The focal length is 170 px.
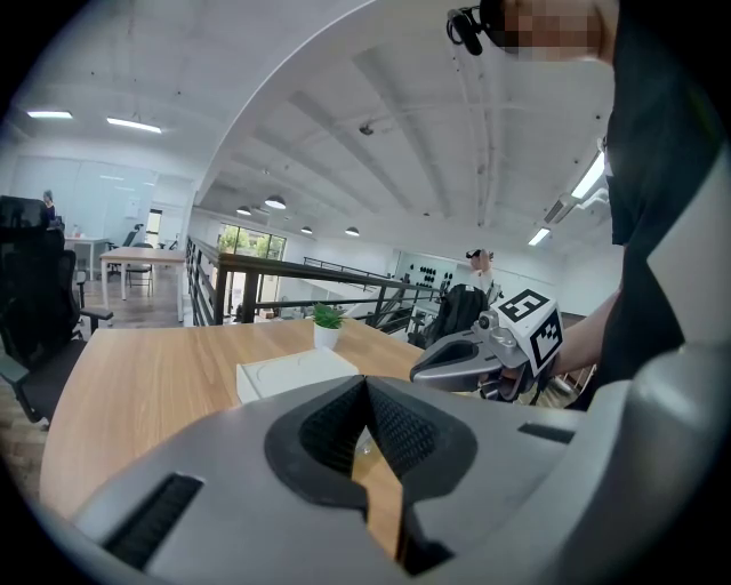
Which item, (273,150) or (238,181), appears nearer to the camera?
(273,150)

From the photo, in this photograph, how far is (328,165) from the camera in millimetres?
3607

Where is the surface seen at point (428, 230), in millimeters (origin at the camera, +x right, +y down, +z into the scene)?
(2036, -2082, 5194)

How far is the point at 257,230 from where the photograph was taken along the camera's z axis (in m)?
5.188

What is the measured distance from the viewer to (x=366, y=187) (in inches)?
175.64

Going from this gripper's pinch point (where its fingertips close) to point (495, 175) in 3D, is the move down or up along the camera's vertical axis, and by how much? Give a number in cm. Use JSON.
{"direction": "up", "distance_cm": 221.7}

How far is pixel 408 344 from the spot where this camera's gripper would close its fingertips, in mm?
830

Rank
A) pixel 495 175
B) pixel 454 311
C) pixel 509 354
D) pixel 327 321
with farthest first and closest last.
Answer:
pixel 495 175 → pixel 454 311 → pixel 327 321 → pixel 509 354

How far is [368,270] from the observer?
5.885 m

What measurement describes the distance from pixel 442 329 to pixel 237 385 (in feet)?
5.288

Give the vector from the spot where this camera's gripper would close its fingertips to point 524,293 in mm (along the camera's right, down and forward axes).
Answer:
(211, -56, 79)

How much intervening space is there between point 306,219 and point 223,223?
2.979 meters

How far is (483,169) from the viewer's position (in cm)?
233.8

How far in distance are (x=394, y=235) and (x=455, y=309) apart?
4691 mm

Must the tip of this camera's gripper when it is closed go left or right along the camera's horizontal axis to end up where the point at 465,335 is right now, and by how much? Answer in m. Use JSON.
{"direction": "right", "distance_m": 0.140}

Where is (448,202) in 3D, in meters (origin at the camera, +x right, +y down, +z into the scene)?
(2.295, -2.559, 4.204)

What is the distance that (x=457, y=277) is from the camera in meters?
5.065

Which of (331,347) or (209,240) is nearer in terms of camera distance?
(331,347)

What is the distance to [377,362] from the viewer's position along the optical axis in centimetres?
62.9

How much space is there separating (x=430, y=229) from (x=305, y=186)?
4.125m

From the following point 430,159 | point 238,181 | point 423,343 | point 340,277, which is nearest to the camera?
point 340,277

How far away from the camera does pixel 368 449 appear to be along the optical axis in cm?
26.9

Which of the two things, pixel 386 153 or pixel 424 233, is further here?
pixel 424 233

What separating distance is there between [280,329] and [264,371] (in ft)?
1.264

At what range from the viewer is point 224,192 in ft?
13.567

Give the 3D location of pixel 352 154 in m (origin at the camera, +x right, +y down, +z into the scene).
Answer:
(-0.278, -2.918, 3.015)

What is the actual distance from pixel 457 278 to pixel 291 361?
5641 millimetres
